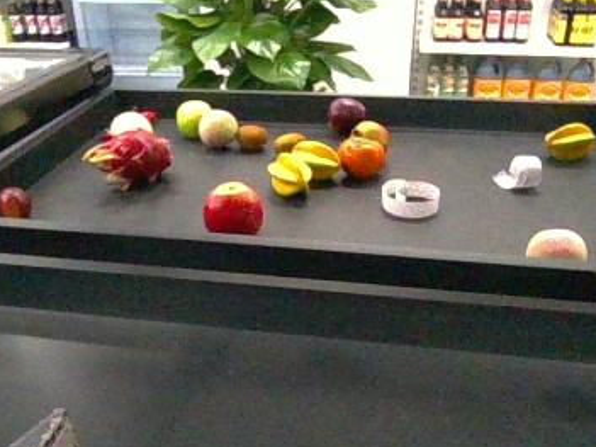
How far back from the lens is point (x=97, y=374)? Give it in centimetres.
76.0 cm
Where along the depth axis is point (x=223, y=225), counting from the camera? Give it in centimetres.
103.0 cm
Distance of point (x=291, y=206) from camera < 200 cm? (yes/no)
Yes
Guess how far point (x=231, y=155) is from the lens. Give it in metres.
1.354 m
